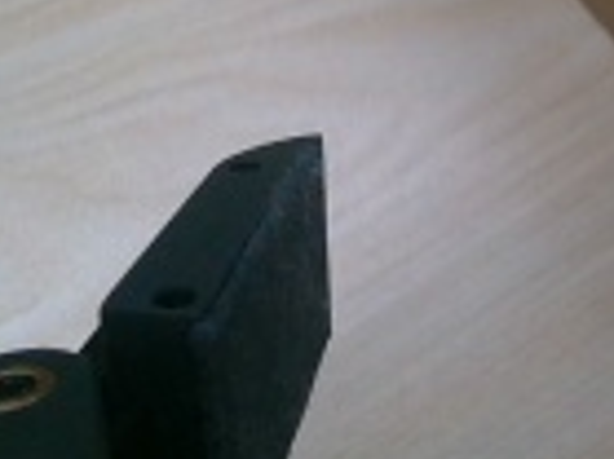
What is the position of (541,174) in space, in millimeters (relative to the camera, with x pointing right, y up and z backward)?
(42, 10, -169)

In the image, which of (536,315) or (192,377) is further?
(536,315)

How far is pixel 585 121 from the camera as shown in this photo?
0.173 metres

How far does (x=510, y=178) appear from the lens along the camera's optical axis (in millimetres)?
169

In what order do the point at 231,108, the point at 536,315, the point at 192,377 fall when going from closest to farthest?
the point at 192,377 < the point at 536,315 < the point at 231,108

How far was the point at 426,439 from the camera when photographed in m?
0.149

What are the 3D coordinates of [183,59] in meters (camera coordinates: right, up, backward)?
(-0.022, 0.032, -0.187)

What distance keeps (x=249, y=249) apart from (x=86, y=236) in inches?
3.68

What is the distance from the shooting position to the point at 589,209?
165mm

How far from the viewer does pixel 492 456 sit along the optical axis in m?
0.147

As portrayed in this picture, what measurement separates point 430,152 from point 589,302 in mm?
40

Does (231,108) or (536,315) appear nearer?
(536,315)

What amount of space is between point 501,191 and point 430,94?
0.080 ft

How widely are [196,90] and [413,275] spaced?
0.055 metres

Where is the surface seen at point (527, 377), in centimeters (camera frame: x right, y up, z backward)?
(3.5, -2.4, -15.2)

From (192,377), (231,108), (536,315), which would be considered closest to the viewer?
(192,377)

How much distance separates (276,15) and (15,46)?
48mm

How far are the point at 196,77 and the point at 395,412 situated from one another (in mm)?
74

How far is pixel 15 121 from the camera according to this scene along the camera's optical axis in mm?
183

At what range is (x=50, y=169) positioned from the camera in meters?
0.178

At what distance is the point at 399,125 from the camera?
176 mm

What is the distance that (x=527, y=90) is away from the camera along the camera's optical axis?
0.178 metres
